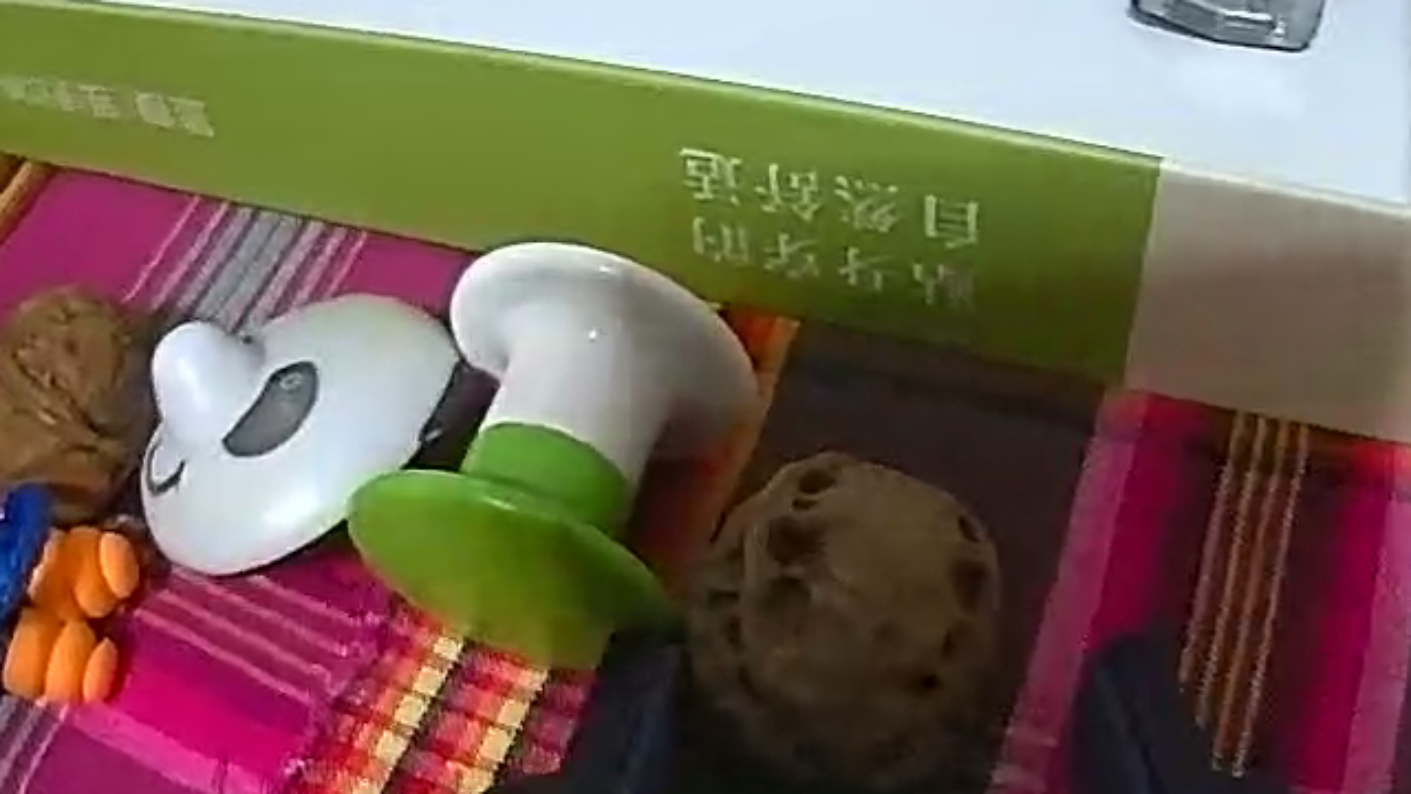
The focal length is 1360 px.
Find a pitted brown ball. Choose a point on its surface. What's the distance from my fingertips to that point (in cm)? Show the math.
Where the fingertips would meet: at (880, 706), depth ≈ 12.9 cm
Pitted brown ball: at (852, 620), depth ≈ 11.3 cm
Forward = object depth - fingertip depth = 11.3 - 12.9 = -1.6 cm
Right of the fingertips ≈ -0.3 cm
Down from the fingertips ≈ -1.2 cm
Distance = √(forward² + right² + down²) = √((-1.6)² + (-0.3)² + (-1.2)²) = 2.0 cm
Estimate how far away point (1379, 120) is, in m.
0.180
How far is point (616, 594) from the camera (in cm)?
12.0
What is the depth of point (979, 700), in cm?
13.1
